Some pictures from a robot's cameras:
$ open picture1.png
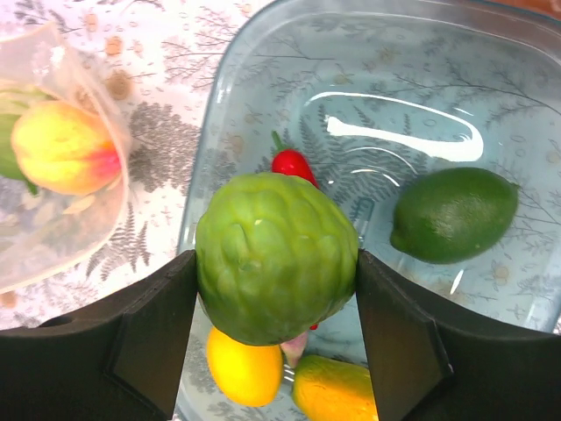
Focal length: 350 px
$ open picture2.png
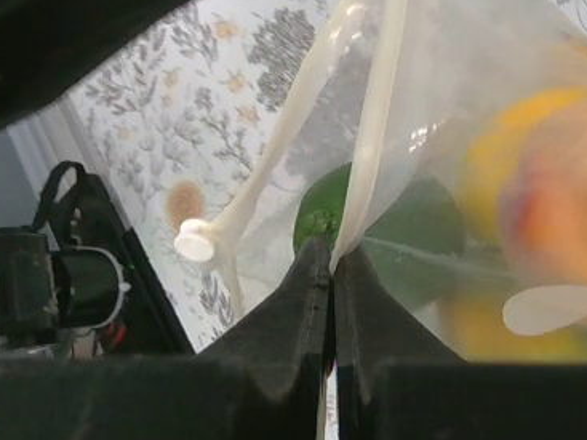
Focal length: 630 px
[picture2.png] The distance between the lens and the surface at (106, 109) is 563 mm.
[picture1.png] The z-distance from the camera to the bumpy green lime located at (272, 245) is 121 mm.
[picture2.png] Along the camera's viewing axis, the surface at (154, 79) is 531 mm out.
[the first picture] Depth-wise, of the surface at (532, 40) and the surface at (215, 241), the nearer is the surface at (215, 241).
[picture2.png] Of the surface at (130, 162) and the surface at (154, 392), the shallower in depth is the surface at (154, 392).
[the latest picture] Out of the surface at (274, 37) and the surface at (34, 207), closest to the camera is the surface at (274, 37).
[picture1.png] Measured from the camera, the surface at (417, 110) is 281 mm away.
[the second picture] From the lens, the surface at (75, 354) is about 537 mm away.
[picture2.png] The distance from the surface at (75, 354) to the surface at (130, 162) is 163 mm.
